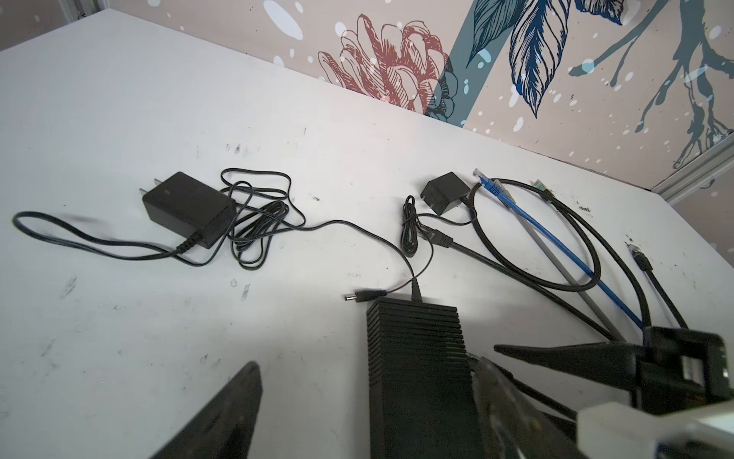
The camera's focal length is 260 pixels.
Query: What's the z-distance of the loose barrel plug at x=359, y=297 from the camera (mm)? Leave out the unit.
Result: 205
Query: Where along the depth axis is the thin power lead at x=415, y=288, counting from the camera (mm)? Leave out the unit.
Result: 215
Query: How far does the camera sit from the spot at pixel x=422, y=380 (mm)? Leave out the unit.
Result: 161
